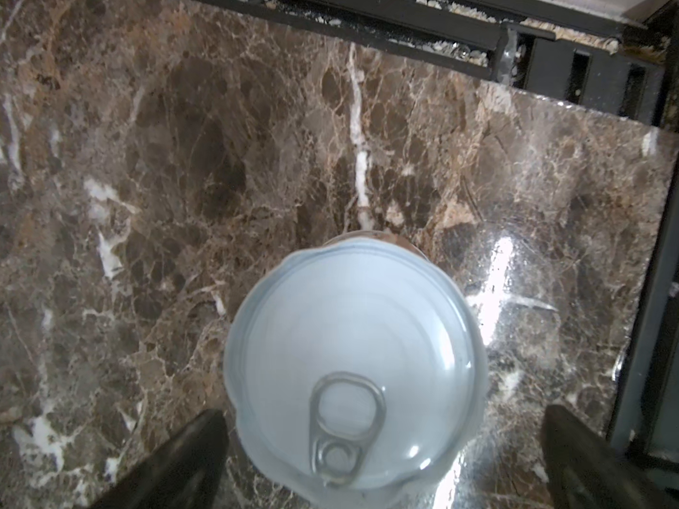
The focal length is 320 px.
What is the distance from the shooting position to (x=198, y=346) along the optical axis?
16.8 centimetres

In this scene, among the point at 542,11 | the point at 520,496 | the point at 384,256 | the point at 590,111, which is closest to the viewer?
the point at 384,256

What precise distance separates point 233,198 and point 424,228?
0.090 meters

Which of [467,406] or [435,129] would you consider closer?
[467,406]

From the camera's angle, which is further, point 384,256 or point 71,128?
point 71,128

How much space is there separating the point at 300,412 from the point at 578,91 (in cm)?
19.3

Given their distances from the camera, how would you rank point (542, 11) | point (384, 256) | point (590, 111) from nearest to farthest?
point (384, 256), point (590, 111), point (542, 11)

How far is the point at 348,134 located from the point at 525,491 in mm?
182

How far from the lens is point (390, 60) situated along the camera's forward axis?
0.469 feet

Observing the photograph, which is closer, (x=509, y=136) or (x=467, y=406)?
(x=467, y=406)

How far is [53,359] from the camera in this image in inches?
7.06

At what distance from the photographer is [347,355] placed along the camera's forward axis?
0.094 meters

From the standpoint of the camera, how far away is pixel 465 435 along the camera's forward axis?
92 mm

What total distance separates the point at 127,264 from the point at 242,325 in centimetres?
10.4

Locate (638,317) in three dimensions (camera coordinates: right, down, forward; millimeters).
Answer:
(143, 28, 137)

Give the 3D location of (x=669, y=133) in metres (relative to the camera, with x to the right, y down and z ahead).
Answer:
(0.152, -0.052, 0.127)

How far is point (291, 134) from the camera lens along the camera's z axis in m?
0.153

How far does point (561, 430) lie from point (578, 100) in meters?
0.158

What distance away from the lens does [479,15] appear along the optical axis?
0.601 ft

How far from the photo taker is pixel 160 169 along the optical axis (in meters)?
0.163

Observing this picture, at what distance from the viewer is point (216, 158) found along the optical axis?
0.159 m

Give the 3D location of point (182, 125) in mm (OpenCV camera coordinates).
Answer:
(-71, -57, 160)

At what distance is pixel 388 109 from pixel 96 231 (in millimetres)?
148
